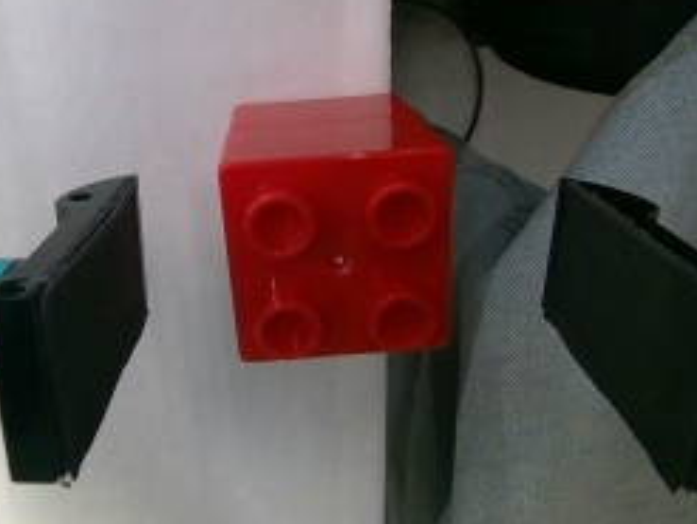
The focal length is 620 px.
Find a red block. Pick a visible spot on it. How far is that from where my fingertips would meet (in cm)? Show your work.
Where the fingertips would meet: pixel (338, 228), depth ≈ 11.4 cm
Red block: pixel (338, 228), depth ≈ 8.5 cm
Forward = object depth - fingertip depth = 8.5 - 11.4 = -2.9 cm
Right of the fingertips ≈ -0.2 cm
Down from the fingertips ≈ -0.2 cm
Total distance = √(forward² + right² + down²) = √((-2.9)² + (-0.2)² + (-0.2)²) = 2.9 cm
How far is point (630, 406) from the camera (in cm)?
8.1
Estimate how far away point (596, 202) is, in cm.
9.1
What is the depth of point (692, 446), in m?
0.069
